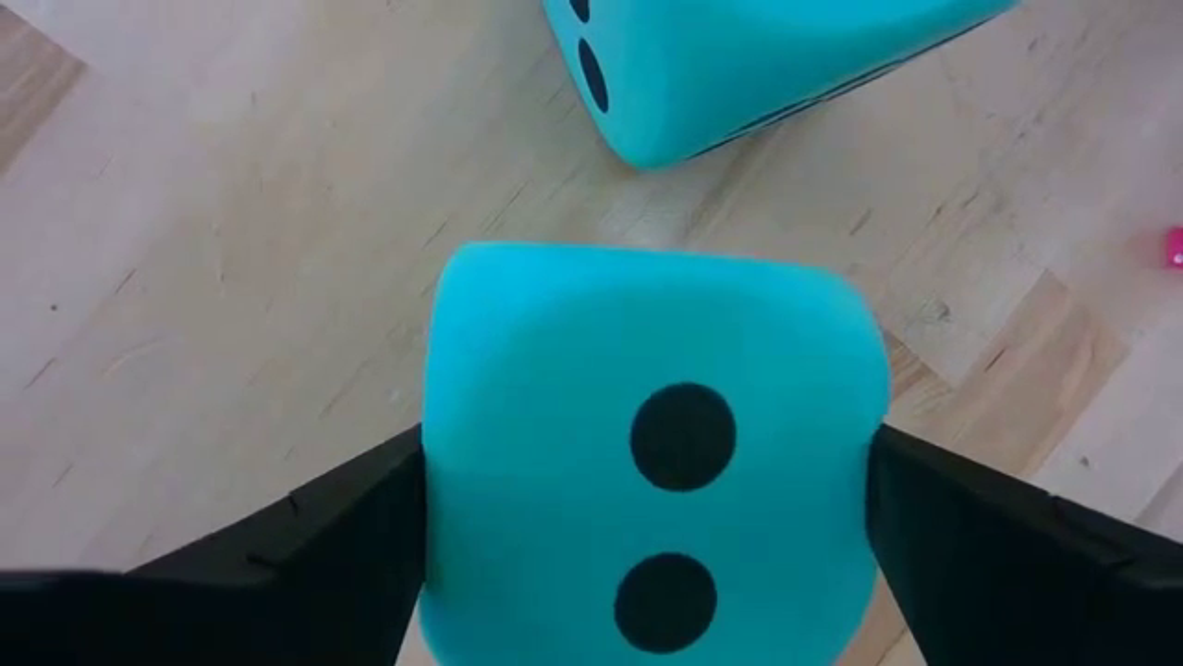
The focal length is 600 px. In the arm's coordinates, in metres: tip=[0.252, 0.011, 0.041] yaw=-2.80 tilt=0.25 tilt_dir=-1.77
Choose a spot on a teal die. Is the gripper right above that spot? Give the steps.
Teal die: at (655, 406)
Going straight down, the gripper lands at: (652, 442)
Offset right in the picture ≈ -0.003 m
Offset up in the picture ≈ 0.012 m
Picture right, in the arm's axes = (cos(yaw), sin(yaw)) = (cos(-2.80), sin(-2.80)) = (-0.942, -0.335)
Picture up, in the arm's axes = (-sin(yaw), cos(yaw)) = (0.335, -0.942)
Move = offset right × picture right + offset up × picture up = -0.003 × (-0.942, -0.335) + 0.012 × (0.335, -0.942) = (0.007, -0.010) m
Goal = tip + move = (0.252, 0.011) + (0.007, -0.010) = (0.259, 0.001) m
Distance to move = √(0.007² + (-0.010)²) = 0.012 m
Lined up (within 0.02 m)? 0.012 < 0.02, so yes
